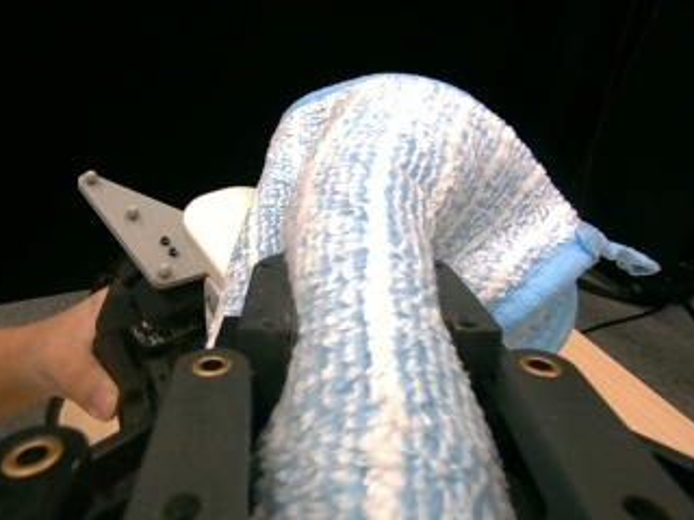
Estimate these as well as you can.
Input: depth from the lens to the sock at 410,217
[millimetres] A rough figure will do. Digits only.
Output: 92
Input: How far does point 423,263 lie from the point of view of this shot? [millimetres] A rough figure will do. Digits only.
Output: 86
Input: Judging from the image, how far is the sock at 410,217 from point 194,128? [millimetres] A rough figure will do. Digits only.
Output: 1175
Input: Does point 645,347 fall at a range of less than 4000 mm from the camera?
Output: yes
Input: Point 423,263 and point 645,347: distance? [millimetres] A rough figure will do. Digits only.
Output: 1817
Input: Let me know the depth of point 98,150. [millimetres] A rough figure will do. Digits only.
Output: 1070
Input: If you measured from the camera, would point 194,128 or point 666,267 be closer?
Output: point 194,128
